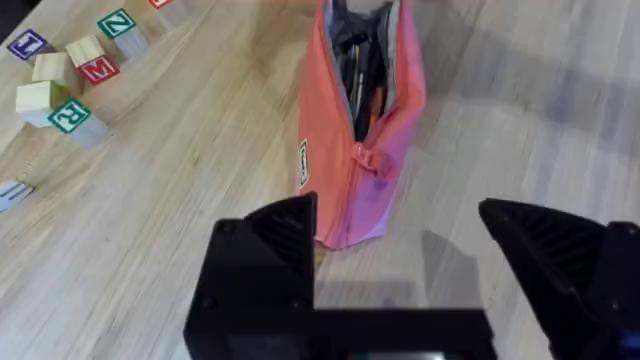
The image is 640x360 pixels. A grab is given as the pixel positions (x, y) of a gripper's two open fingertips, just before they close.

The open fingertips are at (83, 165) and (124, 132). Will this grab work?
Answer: No

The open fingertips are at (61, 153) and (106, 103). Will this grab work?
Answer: Yes

